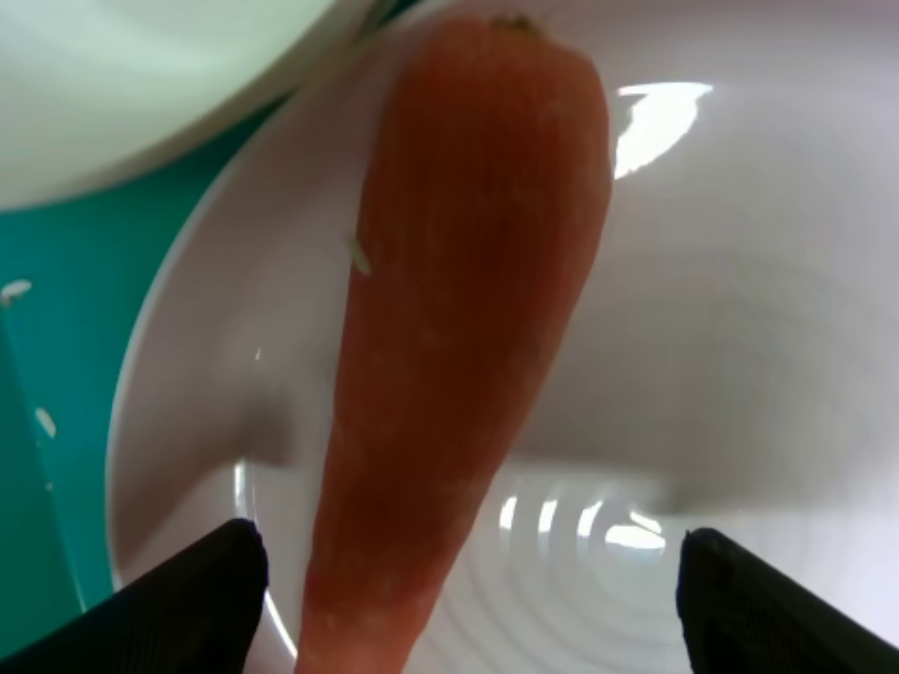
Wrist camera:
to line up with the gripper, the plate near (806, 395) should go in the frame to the left.
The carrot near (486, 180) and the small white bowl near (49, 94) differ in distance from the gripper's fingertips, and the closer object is the carrot.
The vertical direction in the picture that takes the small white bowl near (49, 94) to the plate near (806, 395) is down.
